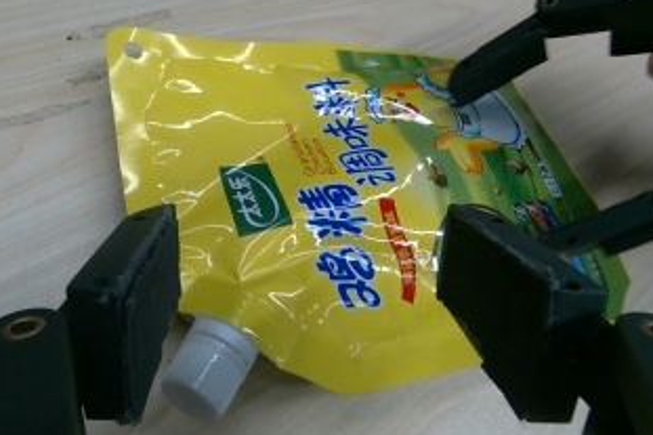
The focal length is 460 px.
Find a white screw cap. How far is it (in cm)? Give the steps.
Location: (206, 368)
Opposite edges: (184, 411), (233, 325)
Apparent size = sqrt((233 - 184)**2 + (411 - 325)**2) = 99 px
Physical size ~ 2.8 cm
Distance from the camera = focal length * physical size / apparent size = 460 * 2.8 / 99 = 13.0 cm
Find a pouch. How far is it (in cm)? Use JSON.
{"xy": [320, 185], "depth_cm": 16.4}
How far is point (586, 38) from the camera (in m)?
0.296
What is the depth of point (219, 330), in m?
0.133
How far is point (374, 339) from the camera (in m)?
0.146
